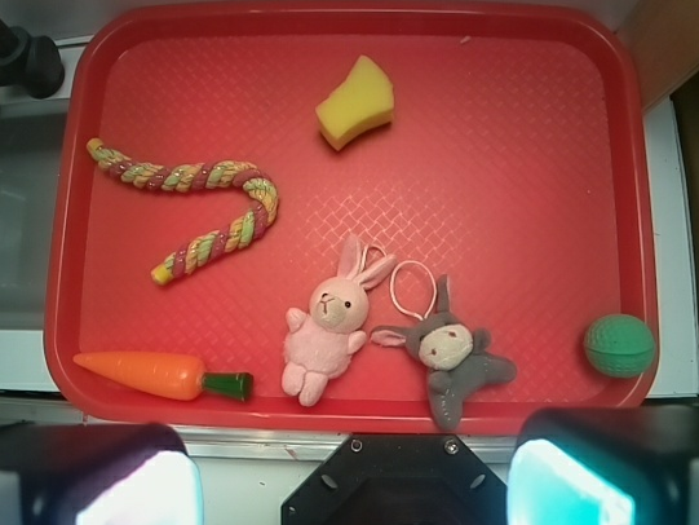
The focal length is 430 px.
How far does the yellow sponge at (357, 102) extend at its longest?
It measures roughly 5.9 centimeters.
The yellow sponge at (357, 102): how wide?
3.8 centimeters
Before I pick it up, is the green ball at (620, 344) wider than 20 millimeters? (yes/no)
Yes.
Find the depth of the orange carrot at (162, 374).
It's roughly 26.8 centimeters from the lens.
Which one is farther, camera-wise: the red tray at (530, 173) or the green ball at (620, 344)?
The red tray, it's more distant.
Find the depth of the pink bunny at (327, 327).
25.7 centimeters from the camera.
